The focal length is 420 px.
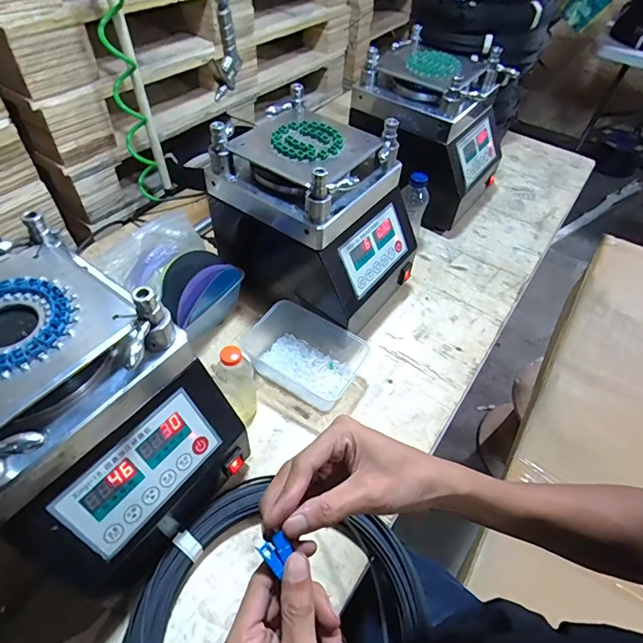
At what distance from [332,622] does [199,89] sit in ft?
3.950

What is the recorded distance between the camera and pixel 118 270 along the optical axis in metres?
0.638

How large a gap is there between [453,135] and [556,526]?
663mm

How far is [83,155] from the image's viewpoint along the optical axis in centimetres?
83.9

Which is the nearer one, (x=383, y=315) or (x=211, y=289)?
(x=211, y=289)

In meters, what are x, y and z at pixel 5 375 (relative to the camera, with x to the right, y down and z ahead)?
(-0.258, 0.044, 0.343)

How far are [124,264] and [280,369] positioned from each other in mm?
288

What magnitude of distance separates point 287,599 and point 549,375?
773mm

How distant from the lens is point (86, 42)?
756mm

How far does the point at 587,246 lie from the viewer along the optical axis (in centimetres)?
232.0

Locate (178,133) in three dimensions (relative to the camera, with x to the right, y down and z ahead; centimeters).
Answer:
(-34.9, -45.9, 102.8)

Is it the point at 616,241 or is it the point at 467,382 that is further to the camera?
the point at 616,241

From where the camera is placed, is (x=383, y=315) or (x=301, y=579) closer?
(x=301, y=579)

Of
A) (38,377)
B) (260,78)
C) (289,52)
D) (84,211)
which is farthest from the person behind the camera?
(289,52)

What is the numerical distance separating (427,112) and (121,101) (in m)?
0.573

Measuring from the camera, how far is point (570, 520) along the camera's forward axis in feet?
1.132

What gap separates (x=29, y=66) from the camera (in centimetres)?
69.9

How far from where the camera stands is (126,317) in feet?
1.279

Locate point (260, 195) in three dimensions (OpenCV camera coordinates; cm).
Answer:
(-8.6, -17.6, 59.0)

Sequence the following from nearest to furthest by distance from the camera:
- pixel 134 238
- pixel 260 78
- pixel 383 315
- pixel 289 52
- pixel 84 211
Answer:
pixel 134 238 → pixel 383 315 → pixel 84 211 → pixel 260 78 → pixel 289 52

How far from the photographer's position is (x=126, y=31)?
744mm

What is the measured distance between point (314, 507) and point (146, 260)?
20.19 inches

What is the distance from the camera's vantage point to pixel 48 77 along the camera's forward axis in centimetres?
72.2
